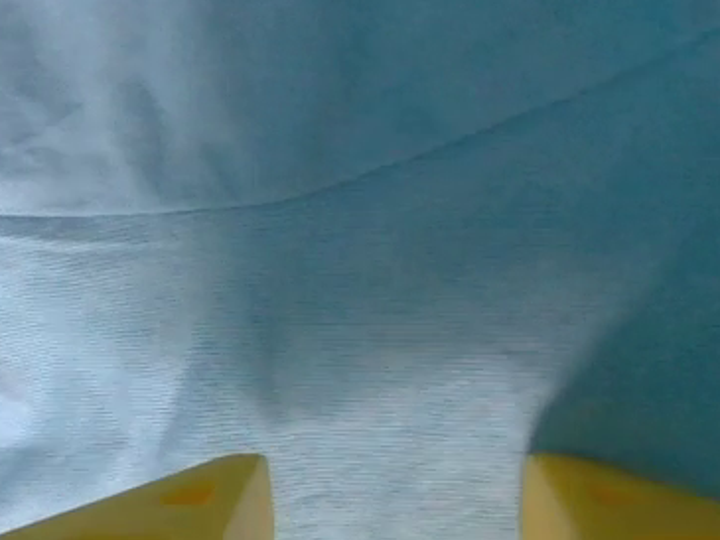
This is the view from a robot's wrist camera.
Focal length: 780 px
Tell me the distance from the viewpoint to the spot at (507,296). Around 0.091 meters
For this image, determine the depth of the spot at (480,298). Around 0.092 meters
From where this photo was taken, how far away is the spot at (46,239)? Around 0.114 meters
